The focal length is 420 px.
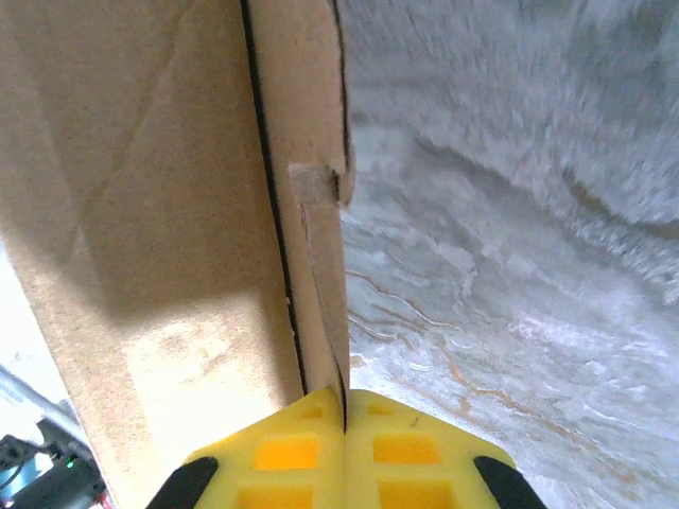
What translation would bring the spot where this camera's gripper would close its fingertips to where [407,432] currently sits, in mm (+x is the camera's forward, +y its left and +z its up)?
(-21, -11, 5)

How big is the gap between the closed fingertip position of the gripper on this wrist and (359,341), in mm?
75

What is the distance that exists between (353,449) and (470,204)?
0.08 meters

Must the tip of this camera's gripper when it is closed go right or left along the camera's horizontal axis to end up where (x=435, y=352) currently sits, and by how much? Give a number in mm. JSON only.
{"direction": "right", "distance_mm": 33}

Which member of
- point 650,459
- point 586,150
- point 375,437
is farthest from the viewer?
point 650,459

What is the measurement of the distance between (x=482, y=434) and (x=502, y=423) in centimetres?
1.1

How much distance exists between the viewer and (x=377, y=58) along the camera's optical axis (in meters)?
0.12

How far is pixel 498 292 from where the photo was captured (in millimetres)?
128

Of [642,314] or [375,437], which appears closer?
[375,437]

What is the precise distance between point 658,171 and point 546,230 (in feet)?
0.09

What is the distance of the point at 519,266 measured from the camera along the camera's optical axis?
0.398 ft

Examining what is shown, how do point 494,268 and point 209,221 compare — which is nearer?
point 209,221

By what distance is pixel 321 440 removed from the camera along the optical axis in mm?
70

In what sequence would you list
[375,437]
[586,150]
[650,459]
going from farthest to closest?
[650,459]
[586,150]
[375,437]

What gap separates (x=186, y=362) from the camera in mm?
95

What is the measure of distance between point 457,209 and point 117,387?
0.10 m

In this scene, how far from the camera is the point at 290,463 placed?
73mm

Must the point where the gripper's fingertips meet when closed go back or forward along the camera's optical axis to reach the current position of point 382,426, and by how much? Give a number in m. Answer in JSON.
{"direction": "back", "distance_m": 0.020}

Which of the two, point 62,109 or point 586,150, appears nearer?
point 62,109

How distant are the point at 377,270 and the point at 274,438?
86 millimetres

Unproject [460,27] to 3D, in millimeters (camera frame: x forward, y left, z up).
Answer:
(106, -31, 59)

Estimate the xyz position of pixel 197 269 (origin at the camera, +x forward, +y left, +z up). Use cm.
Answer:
(9.2, 3.2, -0.3)

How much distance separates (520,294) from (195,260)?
93mm

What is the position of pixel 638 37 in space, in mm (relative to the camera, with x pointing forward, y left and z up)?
(89, -64, 47)

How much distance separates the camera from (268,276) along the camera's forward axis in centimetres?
10.1

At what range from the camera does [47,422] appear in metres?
0.50

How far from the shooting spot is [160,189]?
0.09m
